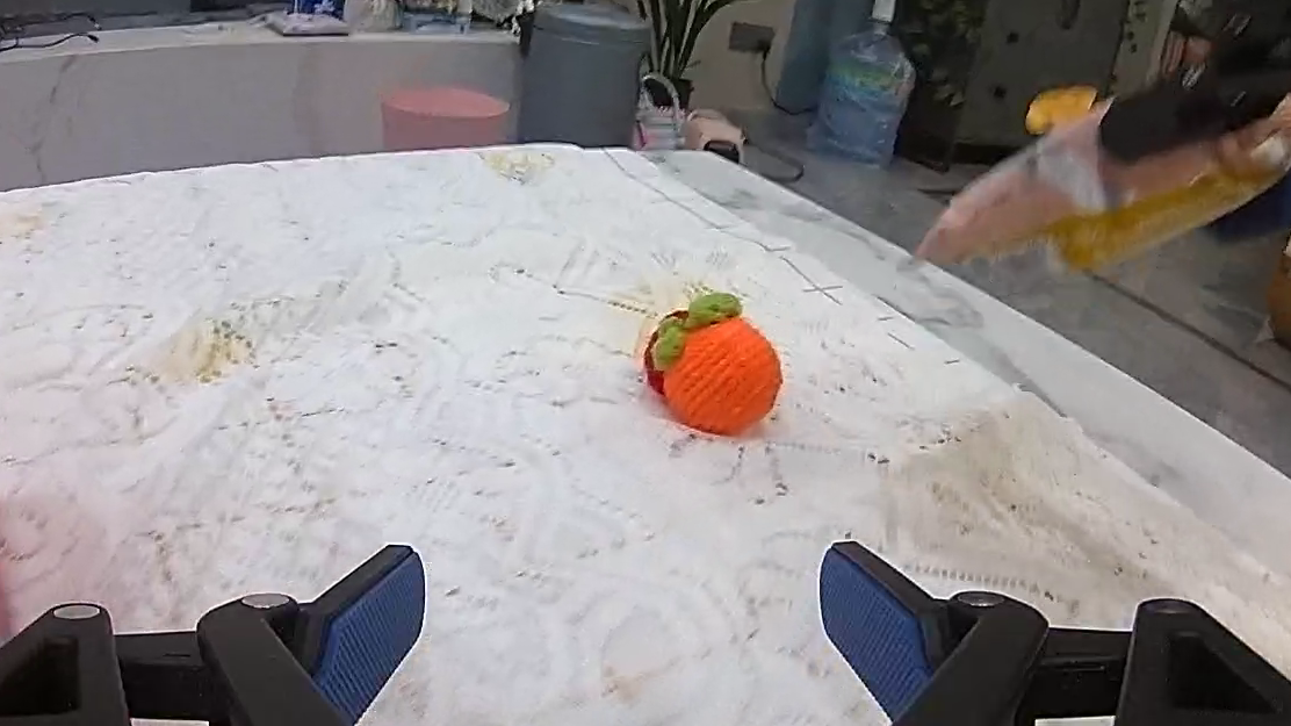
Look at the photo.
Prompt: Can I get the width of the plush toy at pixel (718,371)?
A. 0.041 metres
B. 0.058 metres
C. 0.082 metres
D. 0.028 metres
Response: A

